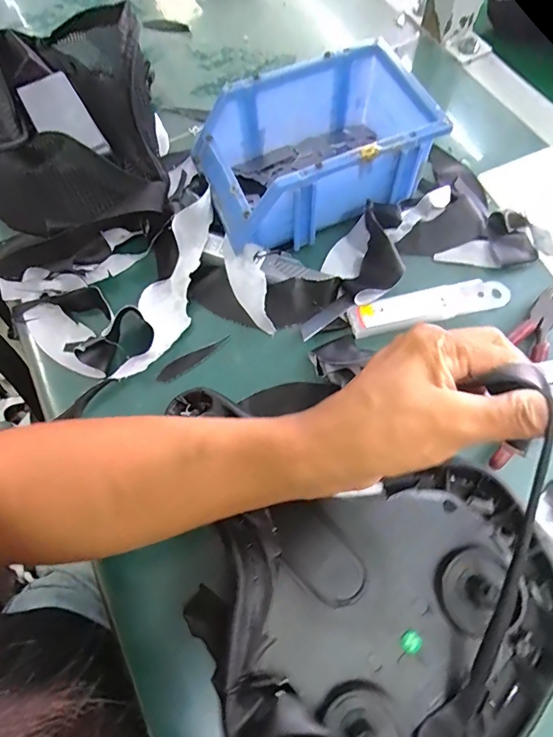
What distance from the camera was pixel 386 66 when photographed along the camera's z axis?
377 mm

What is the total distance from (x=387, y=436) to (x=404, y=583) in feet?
0.340

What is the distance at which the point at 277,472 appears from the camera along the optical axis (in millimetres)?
202

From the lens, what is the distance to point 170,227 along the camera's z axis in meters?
0.366

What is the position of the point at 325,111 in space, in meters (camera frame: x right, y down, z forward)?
(0.045, -0.238, 0.414)

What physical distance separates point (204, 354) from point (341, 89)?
0.888ft

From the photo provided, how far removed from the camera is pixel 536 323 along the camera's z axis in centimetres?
33.9

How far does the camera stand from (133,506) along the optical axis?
219 mm

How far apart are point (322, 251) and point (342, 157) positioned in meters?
0.081

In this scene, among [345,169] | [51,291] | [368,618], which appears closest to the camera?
[368,618]

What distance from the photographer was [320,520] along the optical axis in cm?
25.1

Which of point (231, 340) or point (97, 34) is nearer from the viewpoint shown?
point (231, 340)

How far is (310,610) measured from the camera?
0.234 metres

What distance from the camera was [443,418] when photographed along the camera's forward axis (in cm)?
18.6

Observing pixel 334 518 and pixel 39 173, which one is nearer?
pixel 334 518

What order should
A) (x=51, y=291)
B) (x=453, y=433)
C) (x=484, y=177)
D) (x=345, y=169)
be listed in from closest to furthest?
(x=453, y=433) < (x=345, y=169) < (x=51, y=291) < (x=484, y=177)

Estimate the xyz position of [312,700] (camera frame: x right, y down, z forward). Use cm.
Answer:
(1.7, 16.1, 21.6)

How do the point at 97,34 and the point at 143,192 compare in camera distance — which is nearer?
the point at 143,192

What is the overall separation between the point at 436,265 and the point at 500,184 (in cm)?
10.2

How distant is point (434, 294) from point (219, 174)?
200 mm

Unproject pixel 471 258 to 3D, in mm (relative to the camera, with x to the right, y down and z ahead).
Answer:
(160, -90, 370)

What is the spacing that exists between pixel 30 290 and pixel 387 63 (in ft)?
1.155

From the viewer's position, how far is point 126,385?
340 millimetres
